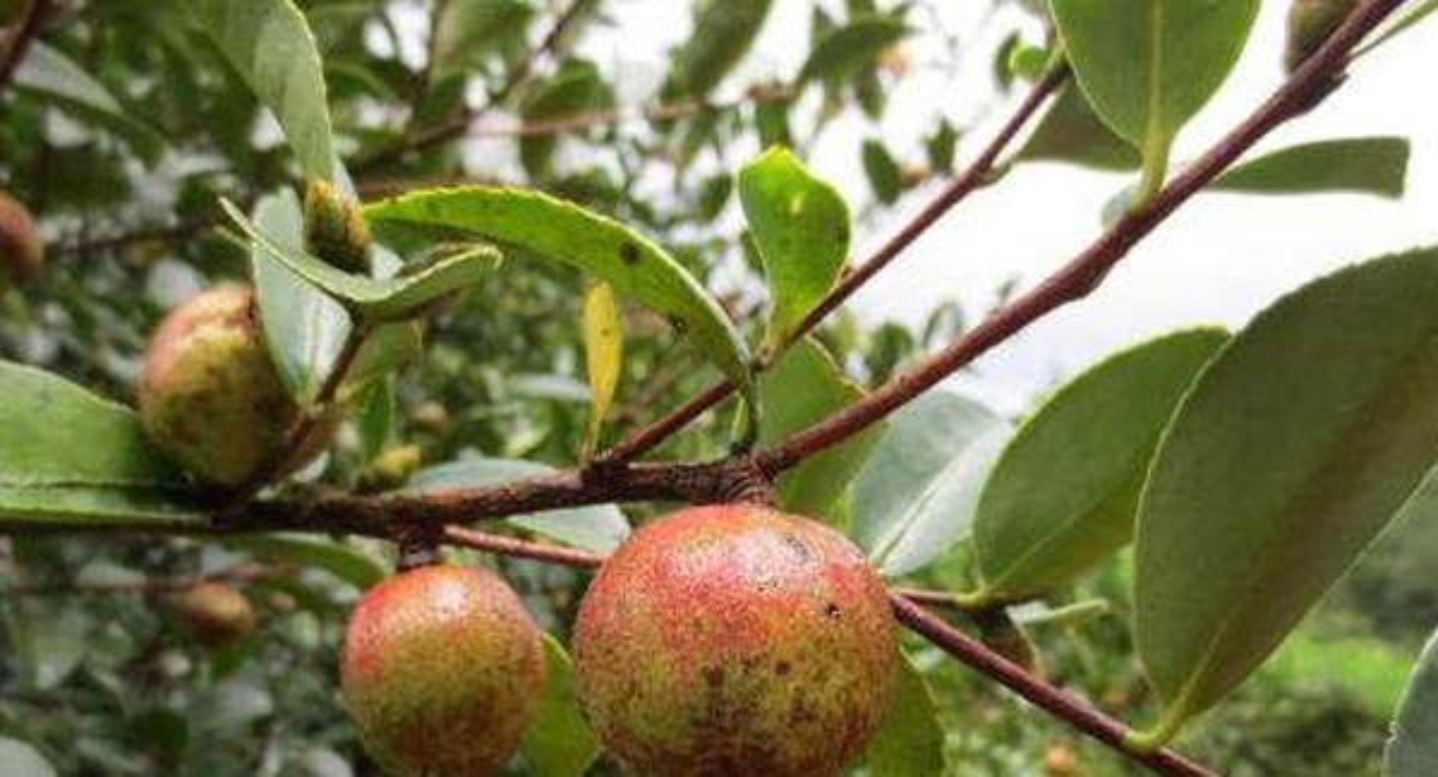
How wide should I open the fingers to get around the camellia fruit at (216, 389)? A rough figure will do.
approx. 29 mm

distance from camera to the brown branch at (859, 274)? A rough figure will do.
approx. 360 mm

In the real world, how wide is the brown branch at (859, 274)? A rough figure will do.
approx. 3 mm

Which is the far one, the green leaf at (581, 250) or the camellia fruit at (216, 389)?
the camellia fruit

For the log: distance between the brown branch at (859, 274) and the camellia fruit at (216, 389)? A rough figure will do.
approx. 100 mm

